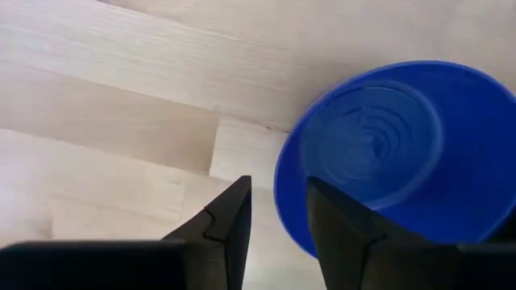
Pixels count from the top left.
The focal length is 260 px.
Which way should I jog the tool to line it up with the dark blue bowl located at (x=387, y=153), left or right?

right

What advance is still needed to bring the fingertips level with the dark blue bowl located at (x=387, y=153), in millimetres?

about 55 mm

